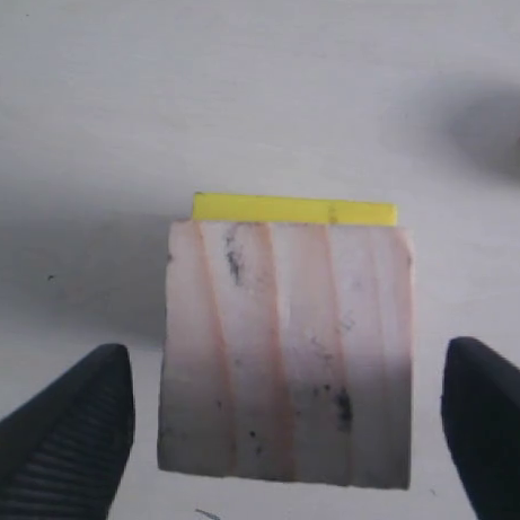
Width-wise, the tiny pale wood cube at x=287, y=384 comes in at 48mm.
